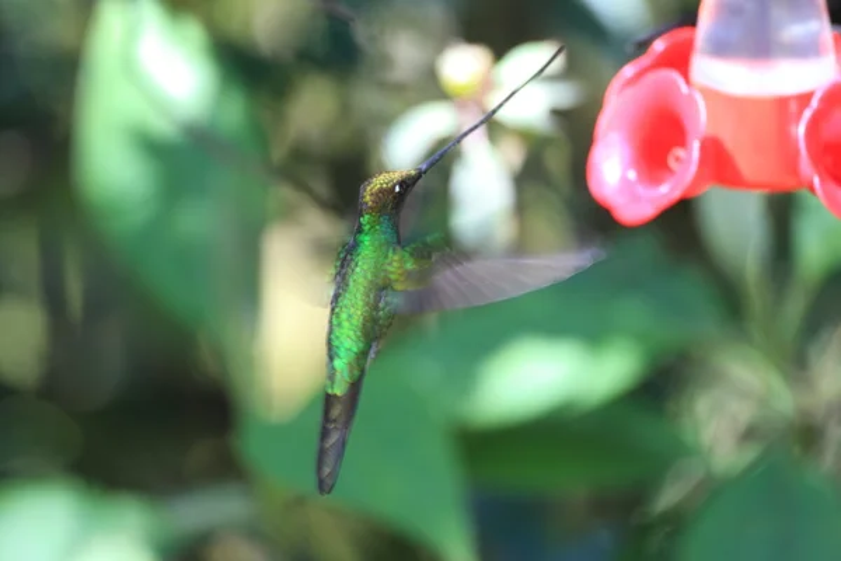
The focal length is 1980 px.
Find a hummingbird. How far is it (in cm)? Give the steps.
Pixel: (409, 286)
Edge pixels: (317, 476), (561, 46)
Apparent size = sqrt((561 - 317)^2 + (476 - 46)^2) = 494 px
True size: about 17.0 cm
Distance = focal length * true size / apparent size = 1980 * 17.0 / 494 = 68.1 cm
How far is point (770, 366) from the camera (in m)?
0.98
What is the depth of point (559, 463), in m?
0.98
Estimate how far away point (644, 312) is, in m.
0.99
